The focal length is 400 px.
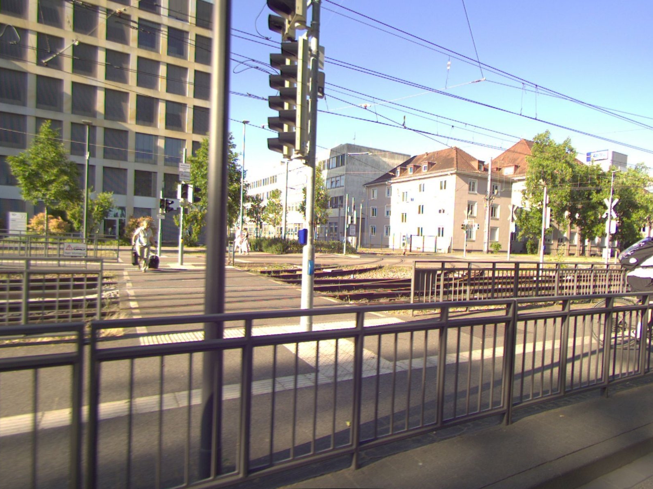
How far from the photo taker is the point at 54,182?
23.4m

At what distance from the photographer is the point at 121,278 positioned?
35.6 ft

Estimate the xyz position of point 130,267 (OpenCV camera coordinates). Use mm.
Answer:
(-6439, 743, 13463)

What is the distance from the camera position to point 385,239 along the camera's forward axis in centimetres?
6266

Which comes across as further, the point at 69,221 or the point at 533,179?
the point at 533,179

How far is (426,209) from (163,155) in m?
33.3

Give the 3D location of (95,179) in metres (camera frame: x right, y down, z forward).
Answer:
(-22.63, -6.16, 40.35)

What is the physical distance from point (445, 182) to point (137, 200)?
36.3m

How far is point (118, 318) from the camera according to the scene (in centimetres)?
551

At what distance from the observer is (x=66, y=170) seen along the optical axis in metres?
24.6

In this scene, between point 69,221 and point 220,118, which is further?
point 69,221

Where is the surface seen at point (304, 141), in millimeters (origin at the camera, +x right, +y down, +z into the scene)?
(-288, -1292, 5244)

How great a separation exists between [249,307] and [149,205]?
39.8 metres

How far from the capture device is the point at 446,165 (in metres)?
52.7

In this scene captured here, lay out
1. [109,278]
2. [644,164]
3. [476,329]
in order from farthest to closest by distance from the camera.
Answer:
1. [644,164]
2. [109,278]
3. [476,329]

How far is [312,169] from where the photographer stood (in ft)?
17.6

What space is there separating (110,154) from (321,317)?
41959mm

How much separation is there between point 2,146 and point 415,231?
4672cm

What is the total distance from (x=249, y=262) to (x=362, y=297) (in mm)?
8709

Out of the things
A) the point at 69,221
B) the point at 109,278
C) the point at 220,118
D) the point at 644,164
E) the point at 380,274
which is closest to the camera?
the point at 220,118

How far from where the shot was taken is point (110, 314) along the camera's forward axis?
20.3ft

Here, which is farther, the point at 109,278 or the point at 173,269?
the point at 173,269

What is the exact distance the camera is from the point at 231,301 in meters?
8.03
